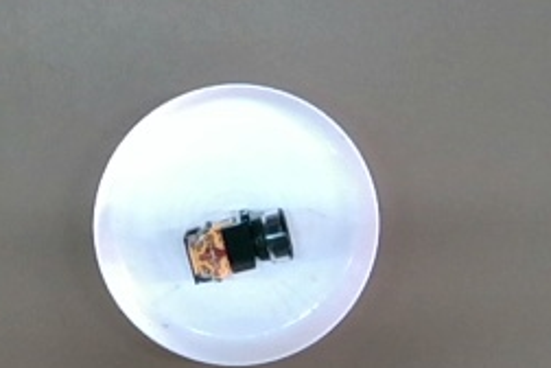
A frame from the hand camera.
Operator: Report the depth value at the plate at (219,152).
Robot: 55.6 cm
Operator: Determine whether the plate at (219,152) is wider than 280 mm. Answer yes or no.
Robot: no
